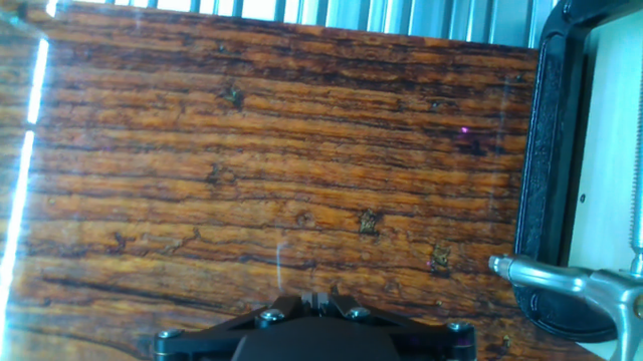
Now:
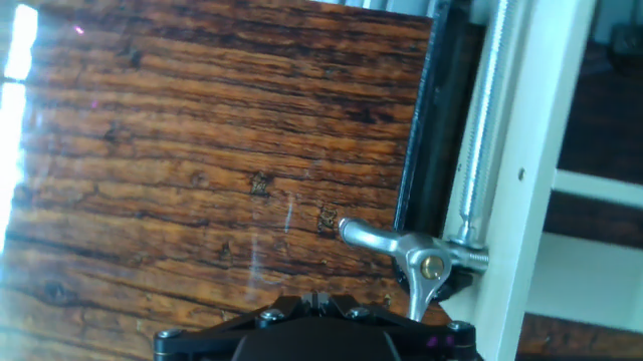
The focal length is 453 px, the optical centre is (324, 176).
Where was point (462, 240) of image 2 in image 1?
[638, 274]
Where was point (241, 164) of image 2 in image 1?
[349, 203]
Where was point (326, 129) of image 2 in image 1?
[435, 163]
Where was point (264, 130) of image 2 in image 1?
[371, 167]
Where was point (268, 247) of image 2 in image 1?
[379, 288]
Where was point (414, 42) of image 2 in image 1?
[520, 73]
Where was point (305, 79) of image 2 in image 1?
[412, 114]
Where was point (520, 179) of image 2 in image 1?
out of view
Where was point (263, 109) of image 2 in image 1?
[370, 145]
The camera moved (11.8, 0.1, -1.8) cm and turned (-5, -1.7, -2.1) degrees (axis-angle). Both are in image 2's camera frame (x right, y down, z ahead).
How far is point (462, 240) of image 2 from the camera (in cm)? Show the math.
Same point in image 1: (638, 274)
Lens distortion: small
With the camera's turn undone = (638, 274) rotated by (5, 1.7, 2.1) degrees = (650, 247)
Parallax in x = 650 - 462 = 188 px
Pixels from centre = 650 - 324 = 326 px
Depth = (focal length · move right - pixels from centre · move ahead) / parallax = (453 · 11.8 - 326 · (-1.8)) / 188 = (5345.4 - (-586.8)) / 188 = 5932.2 / 188 = 31.6 cm
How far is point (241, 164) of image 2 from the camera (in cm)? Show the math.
Same point in image 1: (349, 203)
Lens distortion: small
With the camera's turn undone = (349, 203) rotated by (5, 1.7, 2.1) degrees = (362, 165)
Parallax in x = 362 - 241 = 121 px
Pixels from centre = 362 - 324 = 38 px
Depth = (focal length · move right - pixels from centre · move ahead) / parallax = (453 · 11.8 - 38 · (-1.8)) / 121 = (5345.4 - (-68.4)) / 121 = 5413.8 / 121 = 44.7 cm
